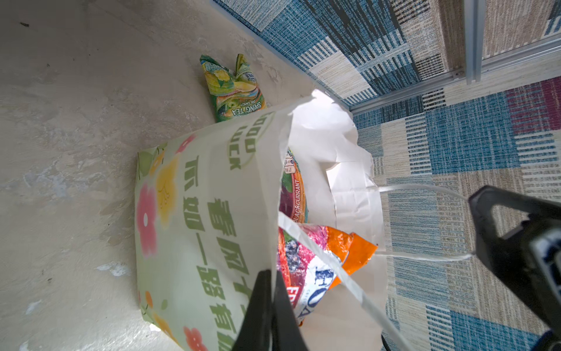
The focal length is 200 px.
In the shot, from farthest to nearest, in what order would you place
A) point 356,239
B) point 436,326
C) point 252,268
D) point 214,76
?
point 436,326
point 214,76
point 356,239
point 252,268

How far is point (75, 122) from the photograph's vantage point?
0.24 meters

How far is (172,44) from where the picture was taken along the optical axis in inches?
13.13

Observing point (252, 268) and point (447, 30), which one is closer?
point (252, 268)

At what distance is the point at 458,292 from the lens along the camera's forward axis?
23.85 inches

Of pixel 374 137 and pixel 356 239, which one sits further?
pixel 374 137

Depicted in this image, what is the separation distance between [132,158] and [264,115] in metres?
0.25

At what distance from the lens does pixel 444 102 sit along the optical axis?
26.68 inches

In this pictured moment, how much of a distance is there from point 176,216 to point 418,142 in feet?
2.81

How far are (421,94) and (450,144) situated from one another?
20.4cm

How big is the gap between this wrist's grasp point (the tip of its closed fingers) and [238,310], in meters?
0.02

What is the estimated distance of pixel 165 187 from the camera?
156 mm

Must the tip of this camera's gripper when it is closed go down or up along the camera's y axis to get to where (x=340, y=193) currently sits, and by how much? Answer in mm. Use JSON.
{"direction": "up", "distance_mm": 22}

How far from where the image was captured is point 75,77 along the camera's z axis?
0.24 meters

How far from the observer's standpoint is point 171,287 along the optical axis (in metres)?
0.15

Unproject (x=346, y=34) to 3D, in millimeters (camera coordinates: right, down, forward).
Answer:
(205, -338, 522)

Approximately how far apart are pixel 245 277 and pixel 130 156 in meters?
0.27

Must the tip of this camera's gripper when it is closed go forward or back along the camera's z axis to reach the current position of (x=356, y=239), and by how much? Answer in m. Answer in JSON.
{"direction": "forward", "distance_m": 0.108}

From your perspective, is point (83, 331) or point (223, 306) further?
point (83, 331)

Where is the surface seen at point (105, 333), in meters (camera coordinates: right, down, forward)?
(-0.198, 0.186, 0.237)

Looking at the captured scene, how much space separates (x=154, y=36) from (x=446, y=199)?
0.89 metres

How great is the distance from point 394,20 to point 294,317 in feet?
2.13

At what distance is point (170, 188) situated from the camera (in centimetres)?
14.8

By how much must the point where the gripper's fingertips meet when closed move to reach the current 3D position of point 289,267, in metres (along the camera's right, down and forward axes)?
(0.016, 0.017, 0.053)

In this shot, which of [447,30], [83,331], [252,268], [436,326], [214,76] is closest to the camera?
[252,268]

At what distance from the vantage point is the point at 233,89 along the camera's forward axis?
36.2cm

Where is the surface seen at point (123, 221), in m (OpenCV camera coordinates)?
(-0.195, 0.064, 0.261)
